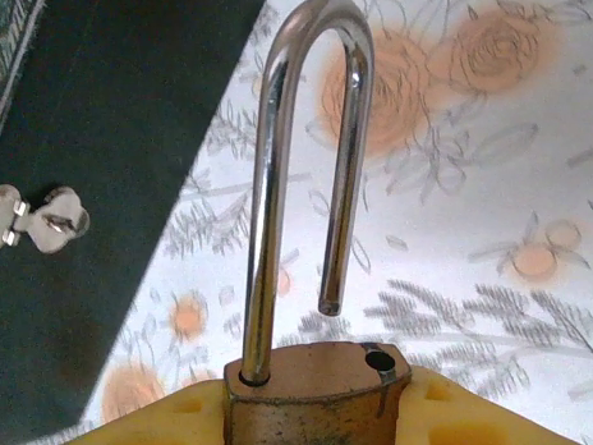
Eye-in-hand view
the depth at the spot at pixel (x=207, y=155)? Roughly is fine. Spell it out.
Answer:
twenty-one centimetres
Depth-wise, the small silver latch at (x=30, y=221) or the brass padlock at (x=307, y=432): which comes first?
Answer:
the brass padlock
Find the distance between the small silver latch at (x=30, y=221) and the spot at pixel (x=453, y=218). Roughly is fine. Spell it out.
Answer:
fourteen centimetres
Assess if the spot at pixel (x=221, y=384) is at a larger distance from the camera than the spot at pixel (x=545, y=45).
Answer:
no
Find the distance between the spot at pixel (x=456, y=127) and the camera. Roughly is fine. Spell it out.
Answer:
sixteen centimetres
